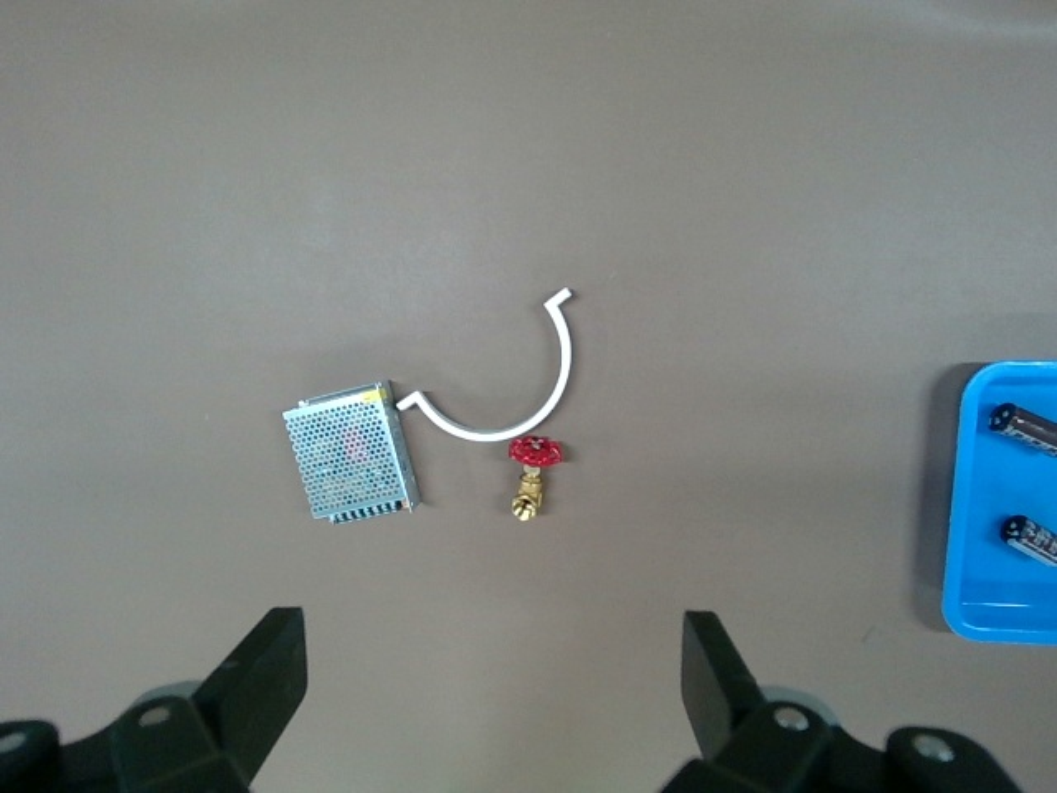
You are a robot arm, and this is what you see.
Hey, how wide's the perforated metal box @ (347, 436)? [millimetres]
105 mm
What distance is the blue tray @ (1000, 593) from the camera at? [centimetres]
61.7 cm
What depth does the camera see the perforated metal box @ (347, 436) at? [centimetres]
61.1 cm
